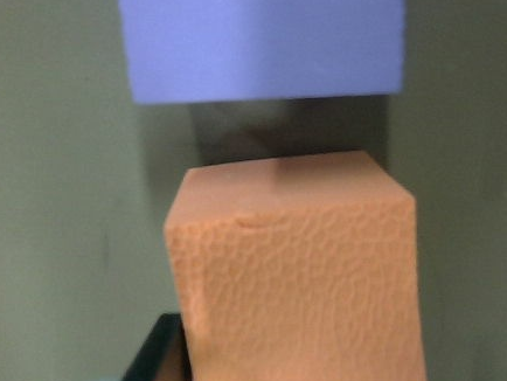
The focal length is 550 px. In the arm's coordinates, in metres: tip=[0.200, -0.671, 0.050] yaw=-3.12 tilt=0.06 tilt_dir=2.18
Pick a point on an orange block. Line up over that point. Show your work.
Orange block: at (293, 250)
Going straight down, the gripper lands at: (353, 322)
Offset right in the picture ≈ -0.015 m
Offset up in the picture ≈ 0.031 m
Picture right, in the arm's axes = (cos(yaw), sin(yaw)) = (cos(-3.12), sin(-3.12)) = (-1.000, -0.022)
Picture up, in the arm's axes = (-sin(yaw), cos(yaw)) = (0.022, -1.000)
Move = offset right × picture right + offset up × picture up = -0.015 × (-1.000, -0.022) + 0.031 × (0.022, -1.000) = (0.016, -0.031) m
Goal = tip + move = (0.200, -0.671) + (0.016, -0.031) = (0.216, -0.702) m
Length of the move = √(0.016² + (-0.031)²) = 0.035 m
Lined up before the move (within 0.02 m)? 0.035 ≥ 0.02, so no
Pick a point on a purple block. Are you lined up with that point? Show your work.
Purple block: at (251, 4)
Going straight down, the gripper lands at: (353, 322)
Offset right in the picture ≈ -0.023 m
Offset up in the picture ≈ 0.088 m
Picture right, in the arm's axes = (cos(yaw), sin(yaw)) = (cos(-3.12), sin(-3.12)) = (-1.000, -0.022)
Picture up, in the arm's axes = (-sin(yaw), cos(yaw)) = (0.022, -1.000)
Move = offset right × picture right + offset up × picture up = -0.023 × (-1.000, -0.022) + 0.088 × (0.022, -1.000) = (0.025, -0.087) m
Goal = tip + move = (0.200, -0.671) + (0.025, -0.087) = (0.225, -0.758) m
Length of the move = √(0.025² + (-0.087)²) = 0.091 m
Lined up (within 0.02 m)? 0.091 ≥ 0.02, so no
